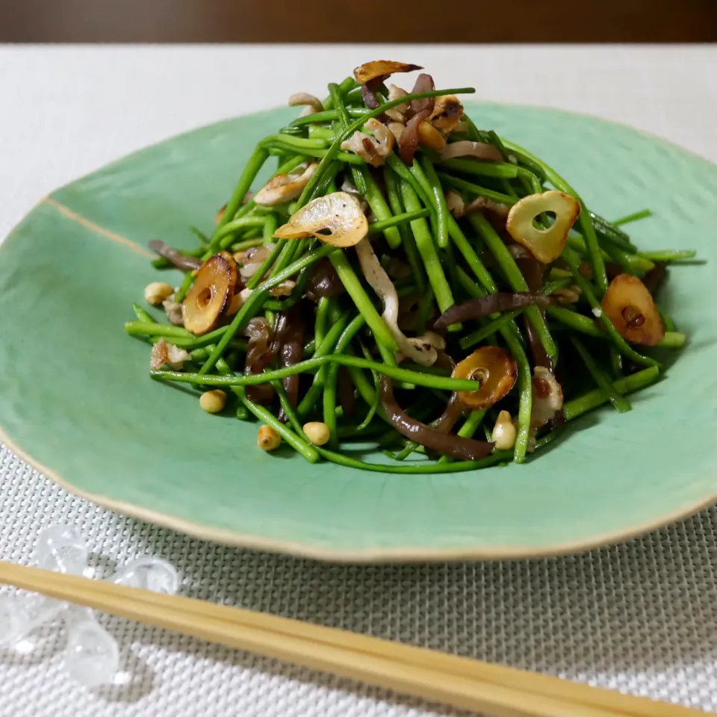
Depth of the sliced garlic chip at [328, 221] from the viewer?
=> It's roughly 28 centimetres from the lens.
